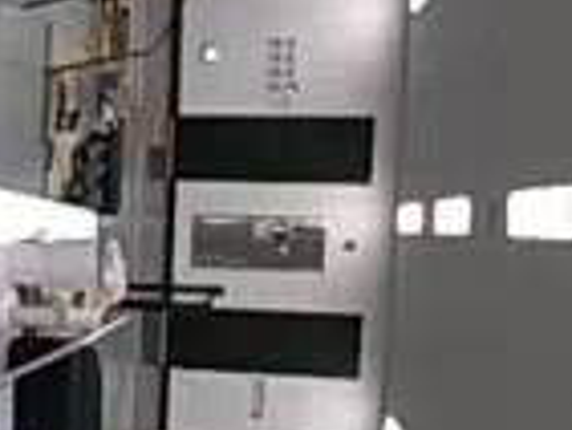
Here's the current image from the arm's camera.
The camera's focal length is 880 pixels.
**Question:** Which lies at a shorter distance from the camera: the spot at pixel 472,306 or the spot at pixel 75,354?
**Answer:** the spot at pixel 75,354

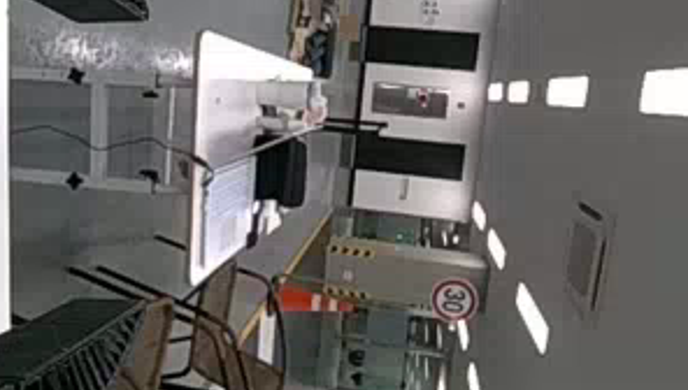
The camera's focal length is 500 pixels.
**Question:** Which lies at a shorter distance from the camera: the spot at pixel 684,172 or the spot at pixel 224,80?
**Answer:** the spot at pixel 224,80

